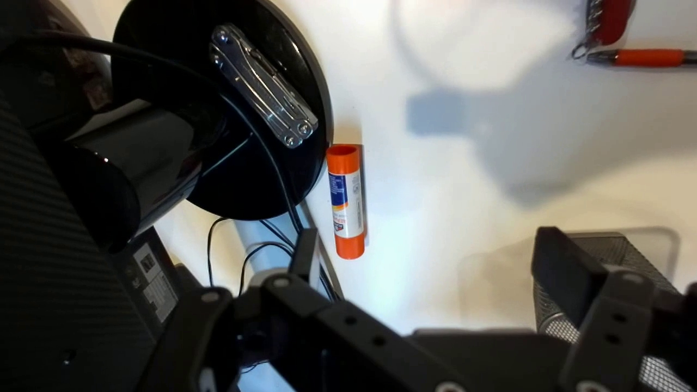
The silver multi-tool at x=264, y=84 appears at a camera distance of 0.287m.
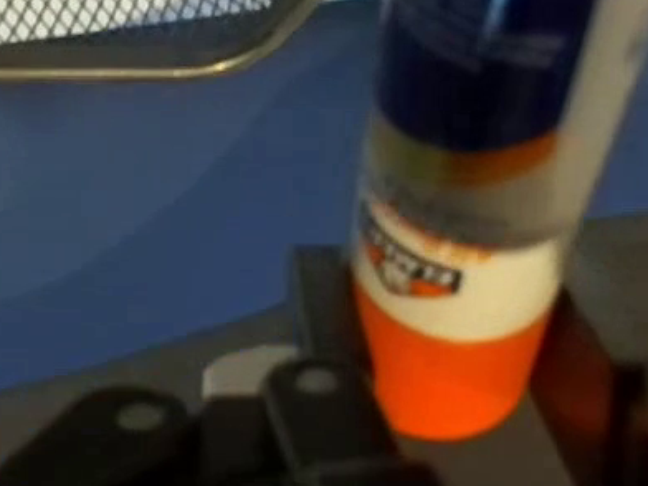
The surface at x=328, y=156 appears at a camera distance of 0.466m.
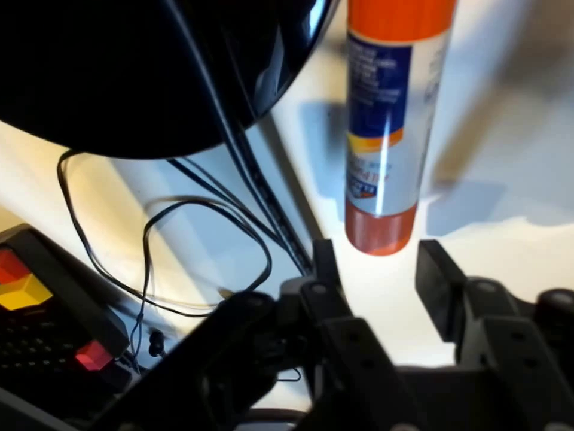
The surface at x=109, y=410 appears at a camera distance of 0.085m.
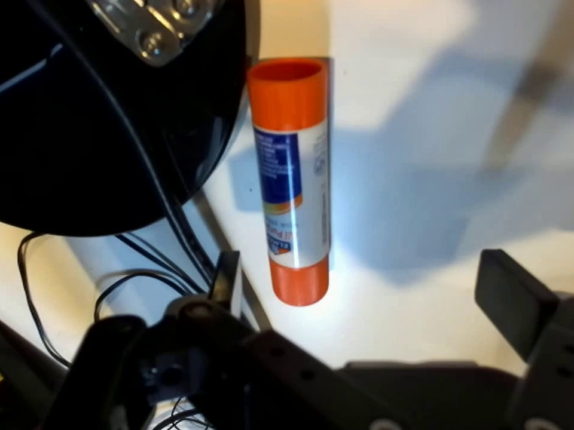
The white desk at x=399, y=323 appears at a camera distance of 0.236m.
